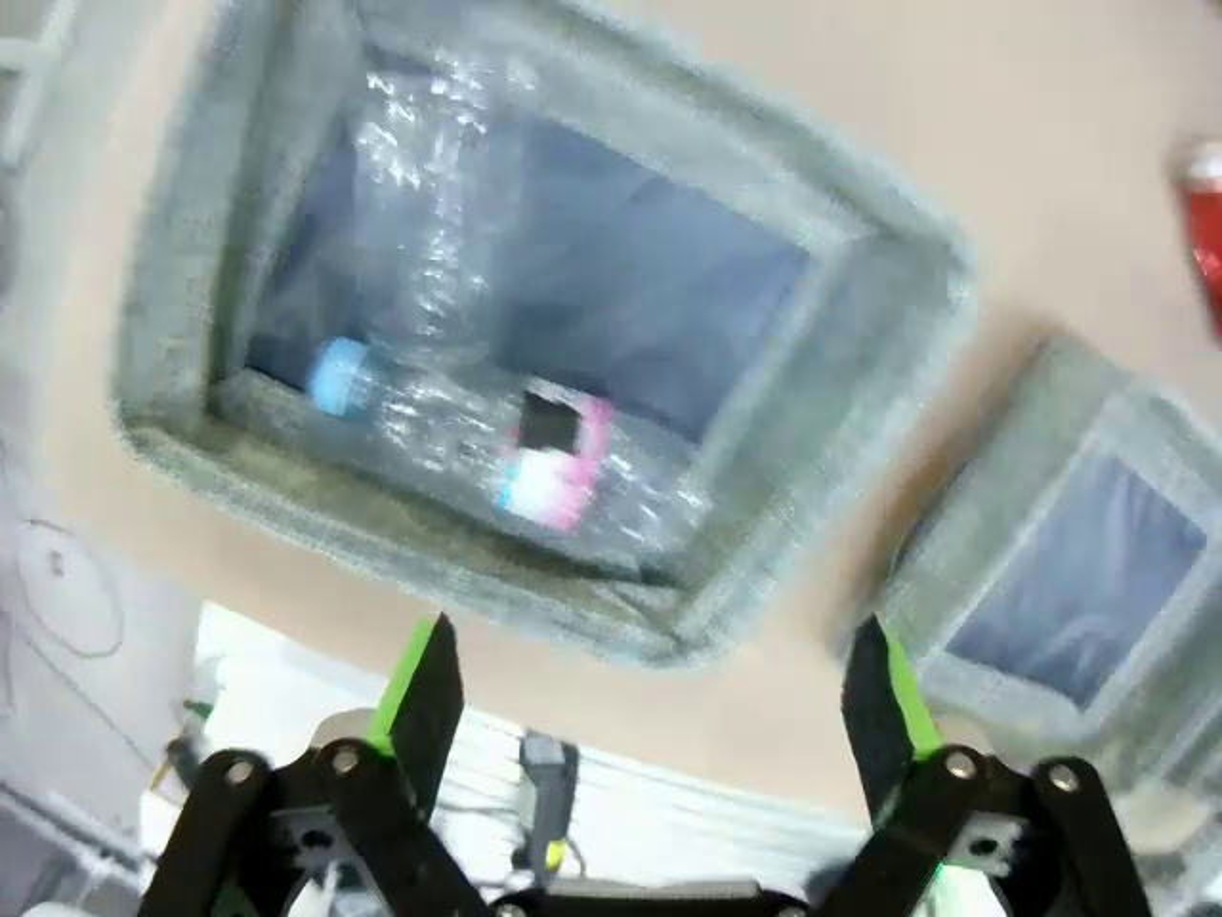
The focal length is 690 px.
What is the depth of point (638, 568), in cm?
33.0
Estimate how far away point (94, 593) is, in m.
1.341
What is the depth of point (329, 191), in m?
0.266
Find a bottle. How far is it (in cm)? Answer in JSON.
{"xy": [537, 449], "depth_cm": 26.6}
